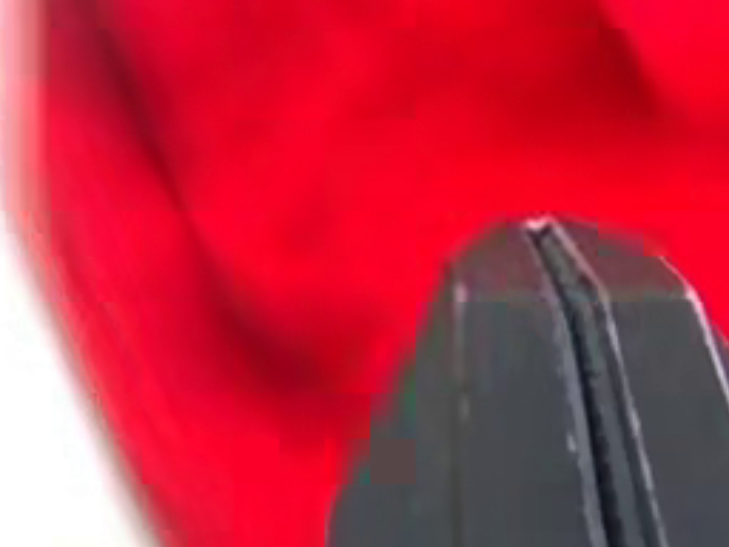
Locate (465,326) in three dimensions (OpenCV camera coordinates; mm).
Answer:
(7, 3, 72)

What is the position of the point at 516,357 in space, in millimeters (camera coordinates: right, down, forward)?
(9, 5, 70)

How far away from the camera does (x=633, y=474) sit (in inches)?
2.52

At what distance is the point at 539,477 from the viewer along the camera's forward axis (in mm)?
63

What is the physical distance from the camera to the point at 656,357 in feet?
0.232

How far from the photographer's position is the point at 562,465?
64 mm

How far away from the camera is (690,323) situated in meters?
0.074

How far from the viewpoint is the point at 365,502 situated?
2.62 inches

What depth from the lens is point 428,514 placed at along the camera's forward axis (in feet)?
0.208

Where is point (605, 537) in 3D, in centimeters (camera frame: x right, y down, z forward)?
(1.3, 1.4, 6.2)

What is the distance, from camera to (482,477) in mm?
63

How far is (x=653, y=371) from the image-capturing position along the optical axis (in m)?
0.070
